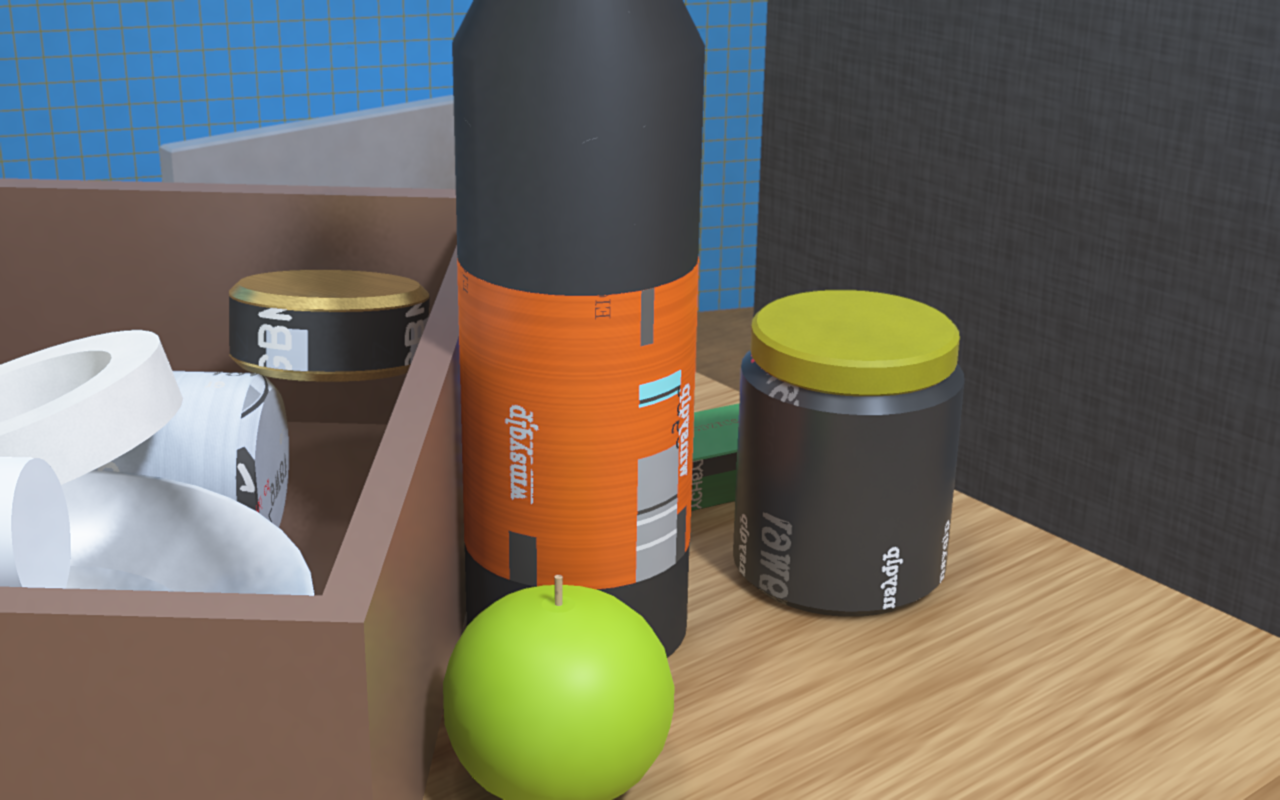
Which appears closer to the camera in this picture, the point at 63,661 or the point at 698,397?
the point at 63,661

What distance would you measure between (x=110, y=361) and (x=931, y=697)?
0.33m

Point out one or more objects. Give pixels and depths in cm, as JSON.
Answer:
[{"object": "can", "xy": [326, 324], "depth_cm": 72.8}]

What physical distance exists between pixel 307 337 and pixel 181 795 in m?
0.27

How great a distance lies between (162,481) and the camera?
2.245 ft

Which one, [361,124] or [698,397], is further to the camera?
[361,124]

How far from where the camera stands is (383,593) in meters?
0.51

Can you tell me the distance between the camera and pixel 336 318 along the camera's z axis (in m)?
0.73

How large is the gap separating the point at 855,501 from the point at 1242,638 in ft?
0.55

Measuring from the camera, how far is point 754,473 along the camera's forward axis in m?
0.71

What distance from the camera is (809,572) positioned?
709mm

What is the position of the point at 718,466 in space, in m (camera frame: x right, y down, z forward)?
(0.035, 0.030, 0.801)

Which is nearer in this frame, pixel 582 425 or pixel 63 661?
pixel 63 661

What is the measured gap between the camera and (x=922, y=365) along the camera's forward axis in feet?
2.23

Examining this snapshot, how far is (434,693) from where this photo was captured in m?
0.63

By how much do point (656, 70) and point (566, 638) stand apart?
18.8 centimetres

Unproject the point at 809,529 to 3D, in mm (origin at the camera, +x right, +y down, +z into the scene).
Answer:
(67, 51, 702)

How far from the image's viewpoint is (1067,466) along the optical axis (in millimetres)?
1202
